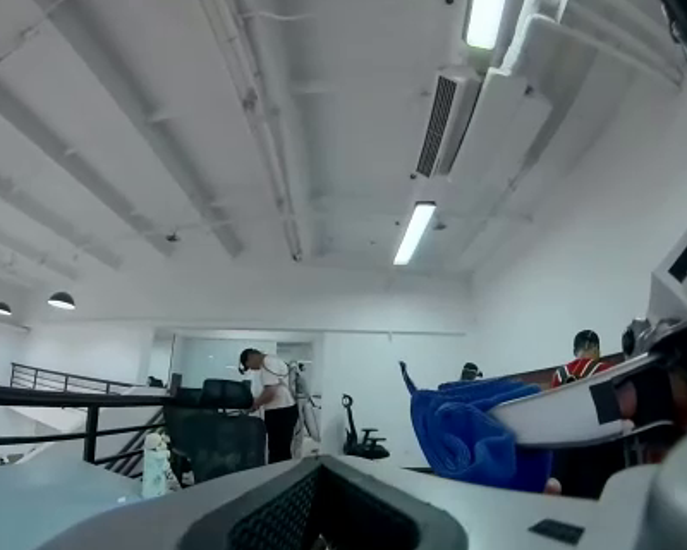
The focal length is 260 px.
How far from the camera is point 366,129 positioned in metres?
2.55

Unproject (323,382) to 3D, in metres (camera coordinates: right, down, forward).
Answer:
(-0.249, 1.670, 3.861)

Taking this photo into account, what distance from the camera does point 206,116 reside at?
2.25 metres

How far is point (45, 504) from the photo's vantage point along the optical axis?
0.609 feet

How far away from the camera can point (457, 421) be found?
0.14 meters

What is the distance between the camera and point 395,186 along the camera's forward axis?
325.0 cm

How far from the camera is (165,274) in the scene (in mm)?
4422

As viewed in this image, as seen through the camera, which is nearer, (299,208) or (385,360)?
(299,208)

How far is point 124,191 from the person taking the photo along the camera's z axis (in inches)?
113.74

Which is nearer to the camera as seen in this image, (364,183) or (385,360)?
(364,183)

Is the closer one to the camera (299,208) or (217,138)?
(217,138)

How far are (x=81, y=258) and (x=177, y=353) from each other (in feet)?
9.69

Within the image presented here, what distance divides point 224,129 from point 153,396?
8.748 feet

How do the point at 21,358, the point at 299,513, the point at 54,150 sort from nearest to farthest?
the point at 299,513 → the point at 54,150 → the point at 21,358

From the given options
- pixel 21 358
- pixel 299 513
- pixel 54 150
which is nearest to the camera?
pixel 299 513

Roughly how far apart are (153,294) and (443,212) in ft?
16.78

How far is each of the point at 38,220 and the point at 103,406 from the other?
13.486 feet

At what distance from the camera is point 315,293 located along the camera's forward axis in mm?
4472

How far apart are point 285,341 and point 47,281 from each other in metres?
5.80

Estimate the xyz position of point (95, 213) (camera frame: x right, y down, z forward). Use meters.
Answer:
(-3.786, -1.232, 2.935)

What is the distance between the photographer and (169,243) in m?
4.28

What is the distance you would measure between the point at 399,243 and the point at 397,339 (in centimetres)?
169.3

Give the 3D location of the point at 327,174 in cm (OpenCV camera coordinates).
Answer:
(-15.2, -118.4, 309.7)
